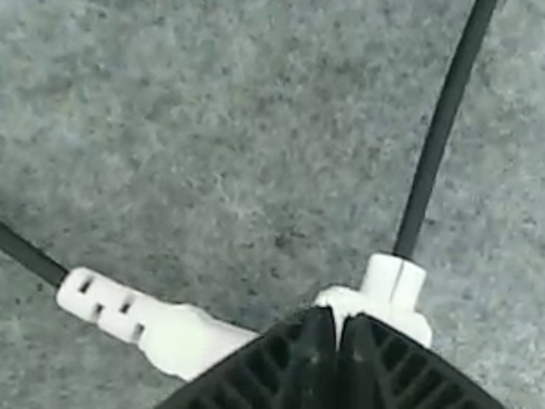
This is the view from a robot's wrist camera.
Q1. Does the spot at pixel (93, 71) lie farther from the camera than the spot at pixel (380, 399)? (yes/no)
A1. Yes

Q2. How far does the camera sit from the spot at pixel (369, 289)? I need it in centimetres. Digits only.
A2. 14.1

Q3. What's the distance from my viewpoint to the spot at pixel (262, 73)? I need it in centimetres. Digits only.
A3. 14.3

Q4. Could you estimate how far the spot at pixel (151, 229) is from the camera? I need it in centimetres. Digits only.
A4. 14.3

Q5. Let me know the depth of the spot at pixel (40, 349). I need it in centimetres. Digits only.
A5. 14.3

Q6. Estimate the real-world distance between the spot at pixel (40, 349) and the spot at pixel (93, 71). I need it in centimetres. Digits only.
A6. 4.7

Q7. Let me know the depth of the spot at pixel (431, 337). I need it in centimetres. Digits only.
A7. 14.8

